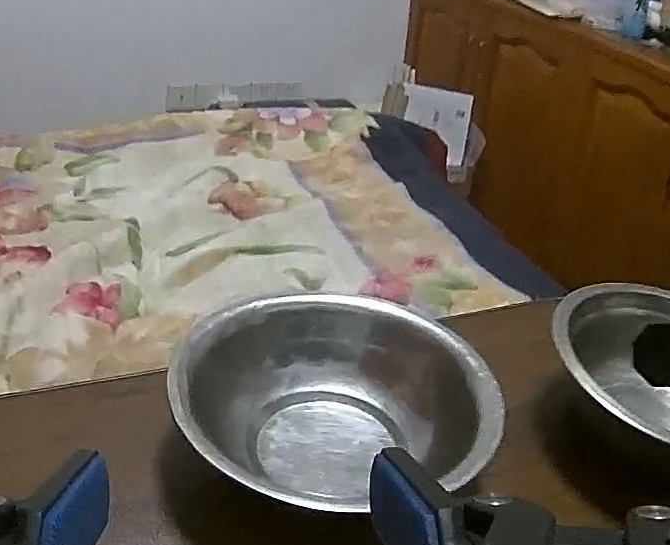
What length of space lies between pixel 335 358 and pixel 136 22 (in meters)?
1.75

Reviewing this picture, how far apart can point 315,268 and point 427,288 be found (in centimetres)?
14.5

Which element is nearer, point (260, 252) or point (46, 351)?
point (46, 351)

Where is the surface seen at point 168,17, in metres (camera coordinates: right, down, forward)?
(-0.432, -0.685, 1.871)

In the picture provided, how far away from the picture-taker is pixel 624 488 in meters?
0.30

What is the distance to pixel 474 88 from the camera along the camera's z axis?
1918 millimetres

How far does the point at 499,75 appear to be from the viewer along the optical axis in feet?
5.96

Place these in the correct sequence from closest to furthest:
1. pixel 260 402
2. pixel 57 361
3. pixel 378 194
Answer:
1. pixel 260 402
2. pixel 57 361
3. pixel 378 194

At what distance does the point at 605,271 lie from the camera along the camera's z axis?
1.56 meters

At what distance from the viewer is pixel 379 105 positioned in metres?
2.26

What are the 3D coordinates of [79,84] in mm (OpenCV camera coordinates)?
(-671, -507, 1857)

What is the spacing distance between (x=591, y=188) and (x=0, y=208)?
120.0cm

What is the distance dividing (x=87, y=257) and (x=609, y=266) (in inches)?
43.97

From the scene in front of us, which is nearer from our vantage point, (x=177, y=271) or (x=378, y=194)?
(x=177, y=271)

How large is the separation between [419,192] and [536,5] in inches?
30.07

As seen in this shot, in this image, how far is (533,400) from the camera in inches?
13.68

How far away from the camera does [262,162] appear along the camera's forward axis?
1.21 metres

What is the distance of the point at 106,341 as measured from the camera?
0.78 metres

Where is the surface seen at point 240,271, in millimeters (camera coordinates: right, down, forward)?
(-118, -1, 926)

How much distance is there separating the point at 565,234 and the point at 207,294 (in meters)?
1.06

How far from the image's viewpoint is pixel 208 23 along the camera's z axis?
1.93 m

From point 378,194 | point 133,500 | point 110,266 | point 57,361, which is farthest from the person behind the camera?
point 378,194
